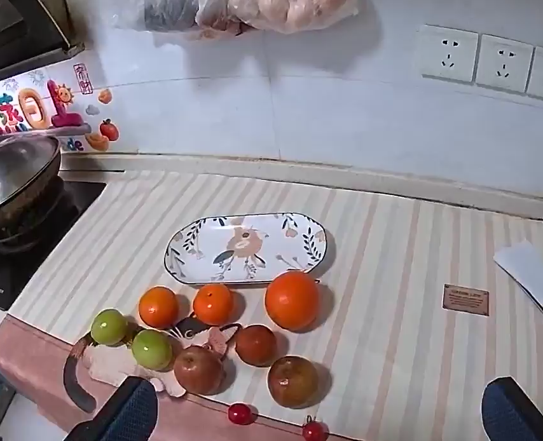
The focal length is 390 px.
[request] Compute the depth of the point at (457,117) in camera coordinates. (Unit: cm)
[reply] 61.0 centimeters
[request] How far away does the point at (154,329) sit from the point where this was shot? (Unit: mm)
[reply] 588 millimeters
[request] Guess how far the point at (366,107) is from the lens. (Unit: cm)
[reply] 66.4 centimeters
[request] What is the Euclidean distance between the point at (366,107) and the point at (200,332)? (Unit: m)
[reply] 0.468 meters
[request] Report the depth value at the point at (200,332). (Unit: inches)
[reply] 22.6 inches
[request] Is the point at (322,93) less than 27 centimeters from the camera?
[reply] no
